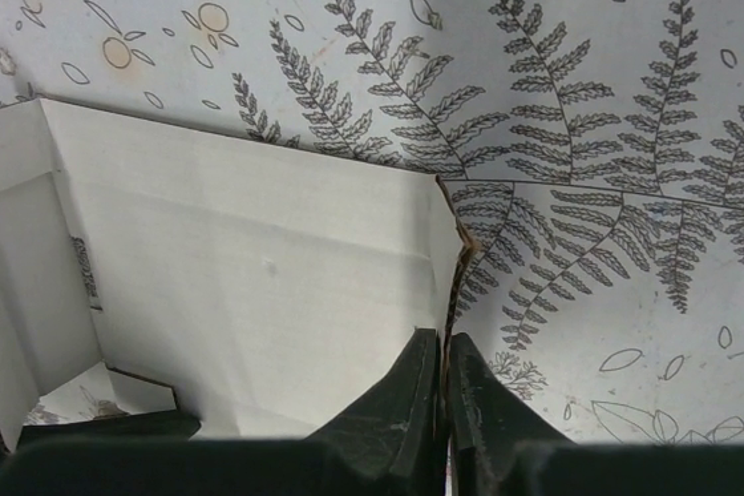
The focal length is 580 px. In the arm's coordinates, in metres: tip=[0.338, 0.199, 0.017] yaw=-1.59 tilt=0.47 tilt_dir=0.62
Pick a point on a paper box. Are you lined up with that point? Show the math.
Paper box: at (215, 262)
Going straight down, the gripper lands at: (458, 315)
Gap right in the picture ≈ -0.077 m
Gap up in the picture ≈ 0.007 m
Picture right, in the arm's axes = (cos(yaw), sin(yaw)) = (cos(-1.59), sin(-1.59)) = (-0.019, -1.000)
Picture up, in the arm's axes = (-sin(yaw), cos(yaw)) = (1.000, -0.019)
Move = gap right × picture right + gap up × picture up = -0.077 × (-0.019, -1.000) + 0.007 × (1.000, -0.019) = (0.008, 0.077) m
New position = tip + move = (0.338, 0.199) + (0.008, 0.077) = (0.346, 0.276) m
Length of the move = √(0.008² + 0.077²) = 0.077 m
Lined up (within 0.02 m)? 0.077 ≥ 0.02, so no
